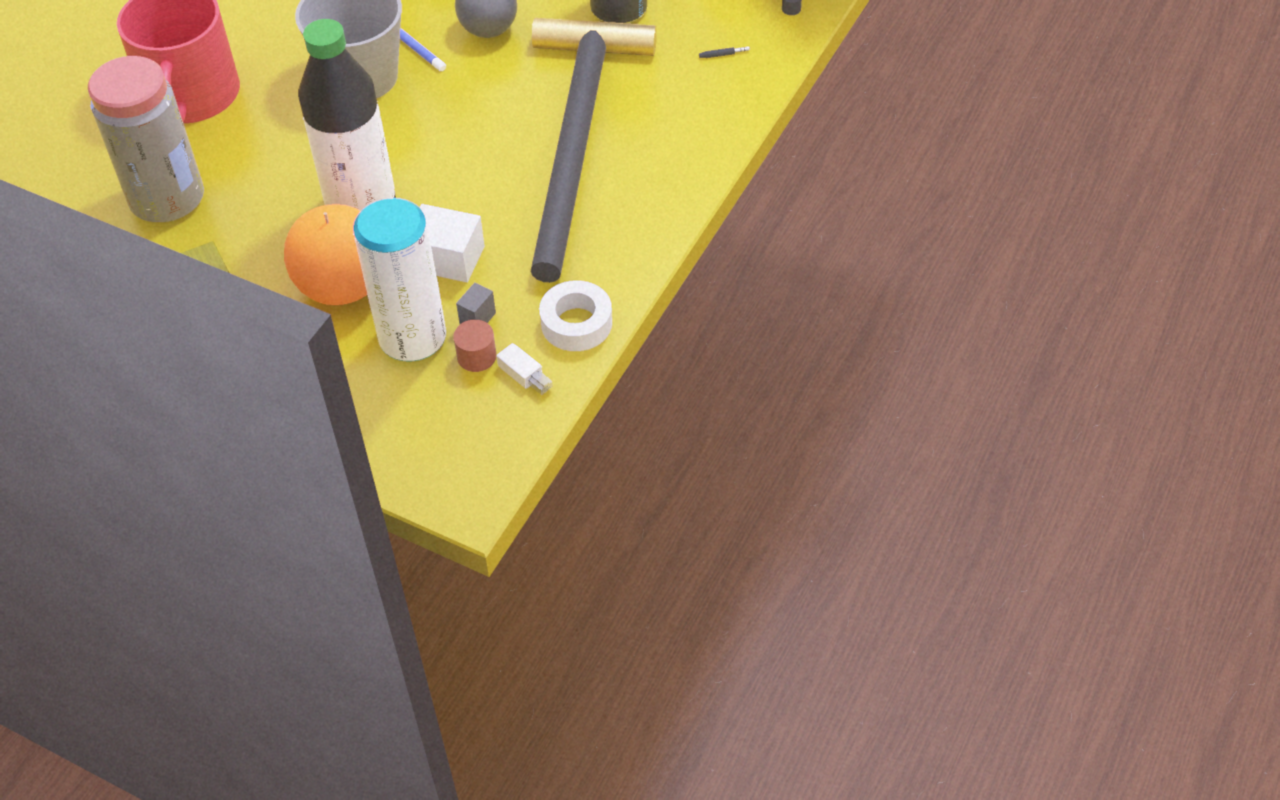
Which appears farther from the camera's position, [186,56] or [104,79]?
[186,56]

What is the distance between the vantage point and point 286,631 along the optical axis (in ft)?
3.717

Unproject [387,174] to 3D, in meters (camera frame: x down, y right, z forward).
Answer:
(-0.184, -0.206, 1.347)

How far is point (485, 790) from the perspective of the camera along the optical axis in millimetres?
1725

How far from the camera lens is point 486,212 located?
138.0 cm

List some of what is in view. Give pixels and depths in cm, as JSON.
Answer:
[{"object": "block", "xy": [476, 304], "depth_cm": 128.4}, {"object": "hammer", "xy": [576, 121], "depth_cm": 140.7}]

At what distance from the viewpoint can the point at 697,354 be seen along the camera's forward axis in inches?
81.51

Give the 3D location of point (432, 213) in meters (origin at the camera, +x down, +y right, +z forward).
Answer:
(-0.150, -0.167, 1.331)

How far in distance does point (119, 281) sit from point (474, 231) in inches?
19.24

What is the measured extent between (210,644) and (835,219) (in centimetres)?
120.8

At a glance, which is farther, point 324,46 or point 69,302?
point 324,46

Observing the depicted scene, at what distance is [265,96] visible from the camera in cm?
147.1

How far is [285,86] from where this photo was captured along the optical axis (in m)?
1.479

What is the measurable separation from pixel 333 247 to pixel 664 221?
10.91 inches

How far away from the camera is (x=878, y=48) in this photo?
240.7 centimetres

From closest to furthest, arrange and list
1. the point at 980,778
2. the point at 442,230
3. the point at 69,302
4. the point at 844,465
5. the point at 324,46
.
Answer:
the point at 69,302
the point at 324,46
the point at 442,230
the point at 980,778
the point at 844,465

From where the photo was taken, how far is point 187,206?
54.06 inches

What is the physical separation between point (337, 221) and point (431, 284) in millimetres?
103
